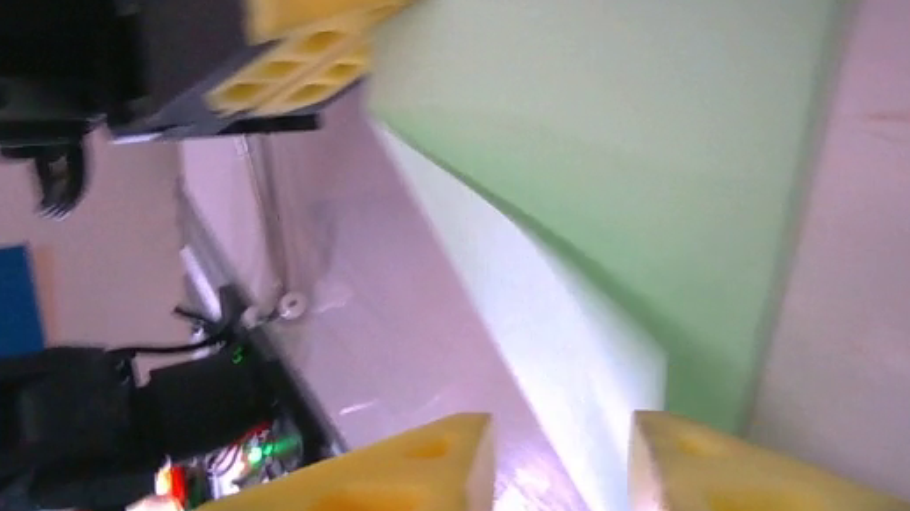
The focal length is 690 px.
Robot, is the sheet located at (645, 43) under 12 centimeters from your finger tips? yes
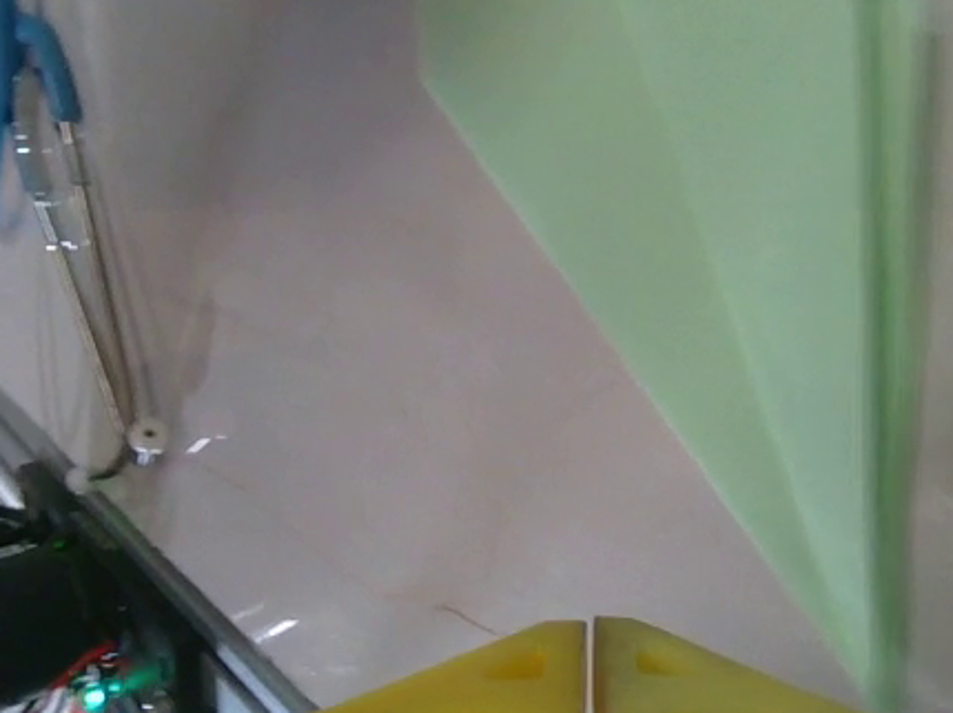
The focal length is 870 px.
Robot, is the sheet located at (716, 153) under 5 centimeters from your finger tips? no
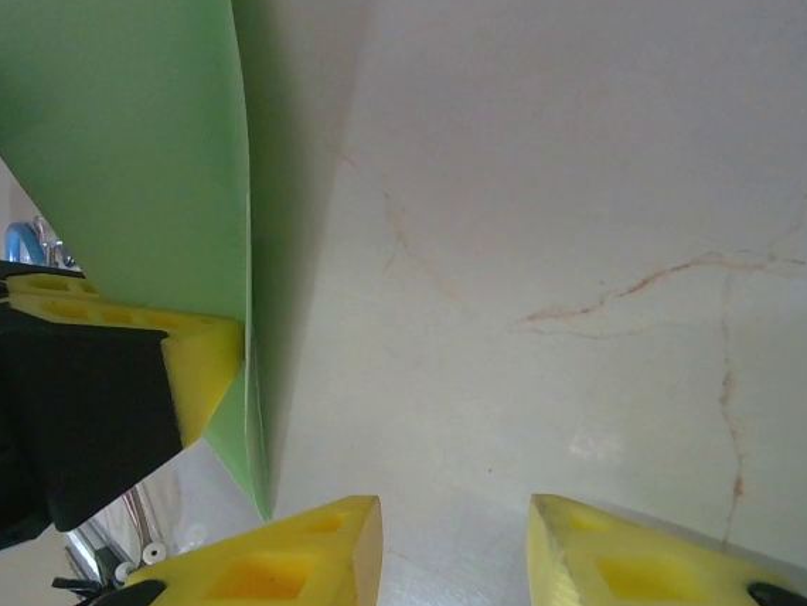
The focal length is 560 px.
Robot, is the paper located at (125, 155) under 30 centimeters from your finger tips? yes
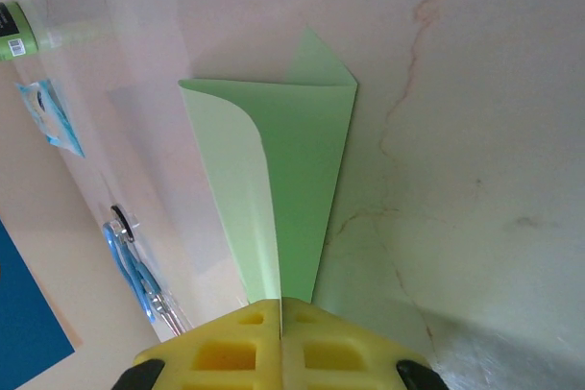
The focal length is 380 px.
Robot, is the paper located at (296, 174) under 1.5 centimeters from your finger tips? no
